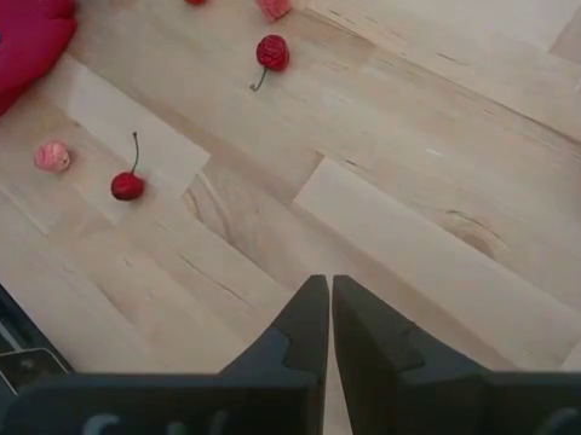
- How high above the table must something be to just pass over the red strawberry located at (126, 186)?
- Approx. 1.8cm.
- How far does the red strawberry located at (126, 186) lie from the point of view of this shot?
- Approx. 30.5cm.
